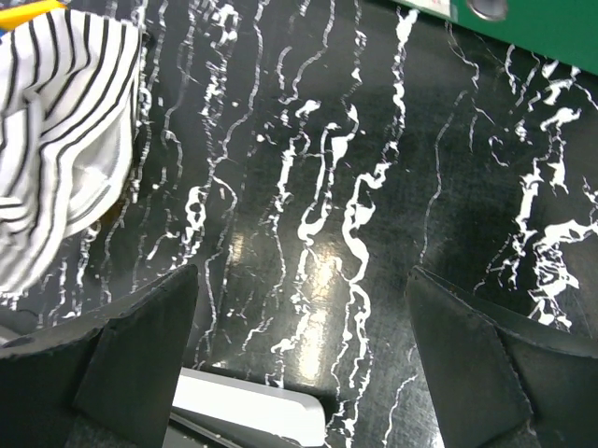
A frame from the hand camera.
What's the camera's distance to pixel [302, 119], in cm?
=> Approx. 32.6 cm.
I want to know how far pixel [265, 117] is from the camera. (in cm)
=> Approx. 34.3 cm.
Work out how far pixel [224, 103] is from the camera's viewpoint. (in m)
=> Approx. 0.365 m.
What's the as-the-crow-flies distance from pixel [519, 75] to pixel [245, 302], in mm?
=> Approx. 283 mm.
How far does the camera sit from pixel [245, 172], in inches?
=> Approx. 13.7 in.
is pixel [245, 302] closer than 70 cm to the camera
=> Yes.
